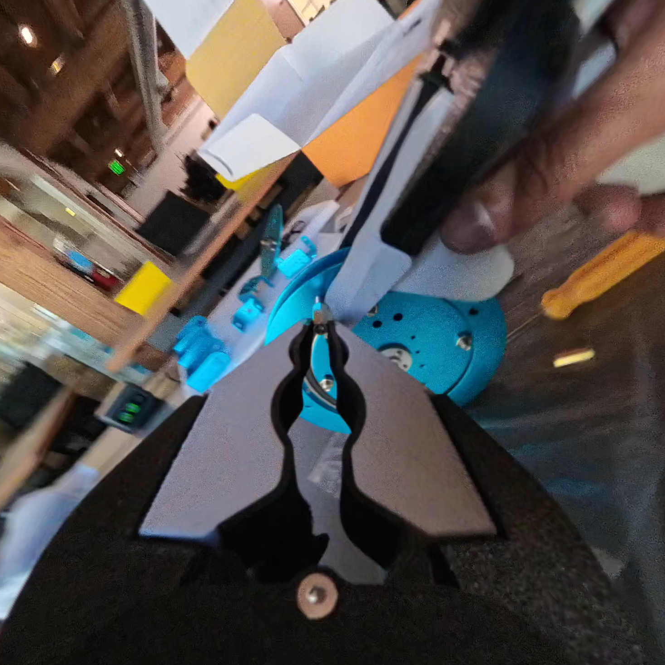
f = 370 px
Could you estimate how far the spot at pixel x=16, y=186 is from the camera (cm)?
439.4 cm
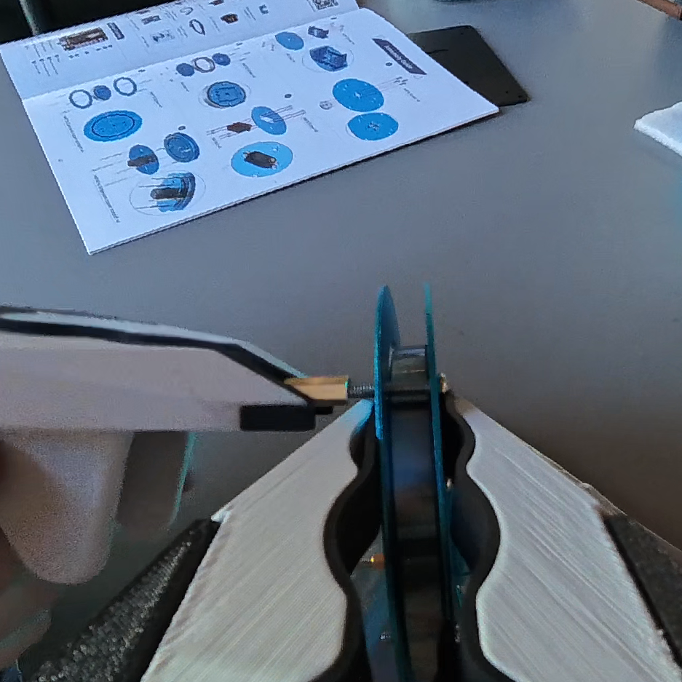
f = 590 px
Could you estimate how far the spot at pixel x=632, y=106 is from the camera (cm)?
43.3 cm
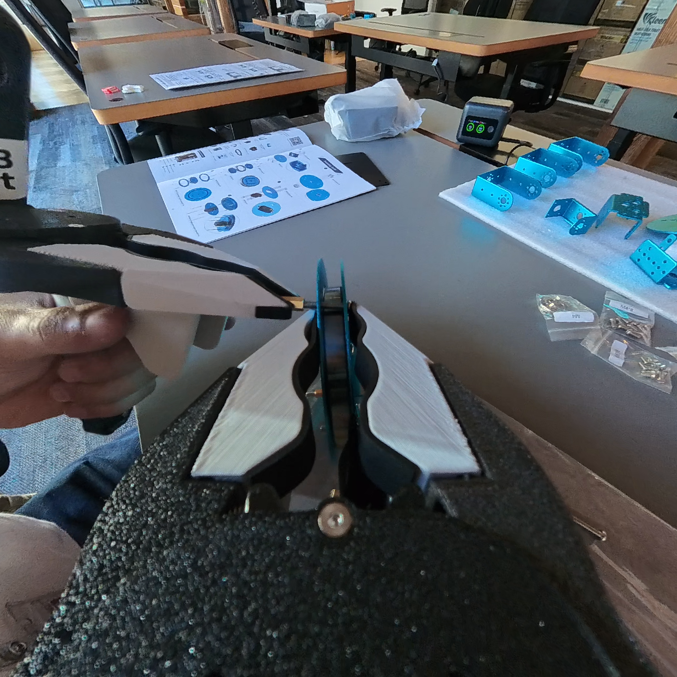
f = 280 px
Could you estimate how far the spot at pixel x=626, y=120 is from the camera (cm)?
89.0 cm
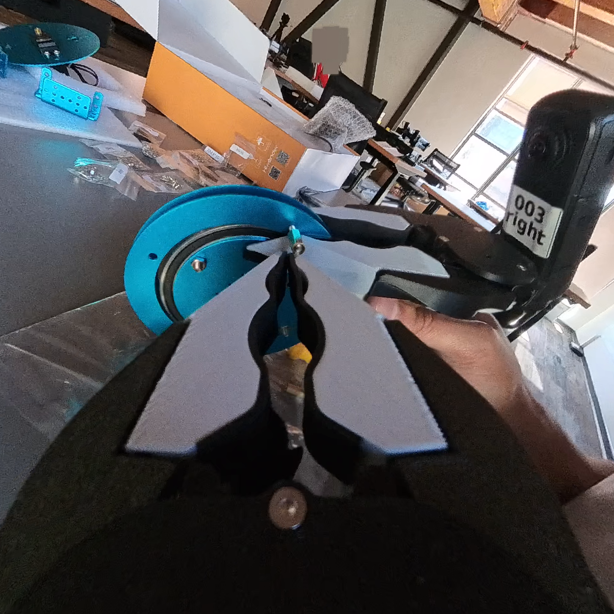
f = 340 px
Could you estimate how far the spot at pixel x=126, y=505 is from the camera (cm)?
5.6 cm
